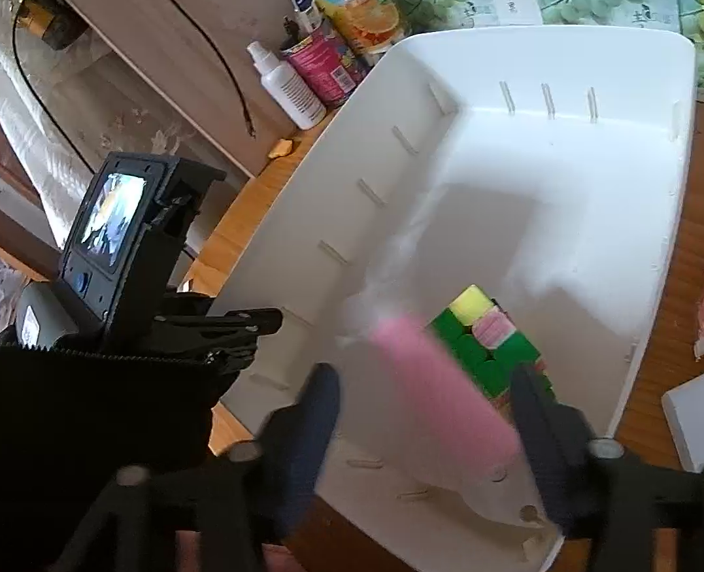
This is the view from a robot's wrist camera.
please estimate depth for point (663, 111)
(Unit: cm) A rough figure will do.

20 cm

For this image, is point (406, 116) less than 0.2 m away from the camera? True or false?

false

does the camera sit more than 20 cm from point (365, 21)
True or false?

true

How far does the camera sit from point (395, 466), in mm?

233 mm

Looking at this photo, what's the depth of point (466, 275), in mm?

268 mm

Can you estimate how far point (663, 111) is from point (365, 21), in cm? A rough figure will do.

35 cm

